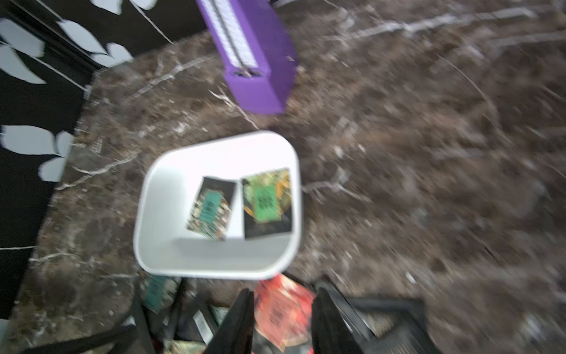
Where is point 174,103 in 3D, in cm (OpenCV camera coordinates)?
(-23.5, -16.1, 44.3)

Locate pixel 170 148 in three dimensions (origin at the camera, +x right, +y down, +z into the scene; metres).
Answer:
(-0.223, -0.064, 0.407)

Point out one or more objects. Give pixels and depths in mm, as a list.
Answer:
- orange-red sachet (282, 309): 243 mm

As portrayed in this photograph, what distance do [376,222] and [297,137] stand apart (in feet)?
0.53

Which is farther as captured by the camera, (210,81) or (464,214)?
(210,81)

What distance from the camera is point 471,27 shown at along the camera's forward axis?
0.886ft

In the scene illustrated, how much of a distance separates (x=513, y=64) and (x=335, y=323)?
0.36 metres

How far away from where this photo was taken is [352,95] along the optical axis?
0.30 m

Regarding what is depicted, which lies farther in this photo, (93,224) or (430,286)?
(93,224)

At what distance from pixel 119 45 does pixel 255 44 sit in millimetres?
535

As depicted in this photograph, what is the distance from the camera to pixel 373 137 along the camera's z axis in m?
0.27

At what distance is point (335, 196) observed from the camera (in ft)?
0.89

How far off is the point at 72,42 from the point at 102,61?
6.7 centimetres

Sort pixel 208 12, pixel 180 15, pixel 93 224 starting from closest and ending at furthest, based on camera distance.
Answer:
pixel 208 12 → pixel 93 224 → pixel 180 15

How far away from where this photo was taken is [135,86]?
1.696 ft

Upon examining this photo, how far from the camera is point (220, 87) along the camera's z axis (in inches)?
15.98

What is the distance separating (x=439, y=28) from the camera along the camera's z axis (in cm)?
28.5

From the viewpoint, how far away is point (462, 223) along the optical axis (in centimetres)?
21.7
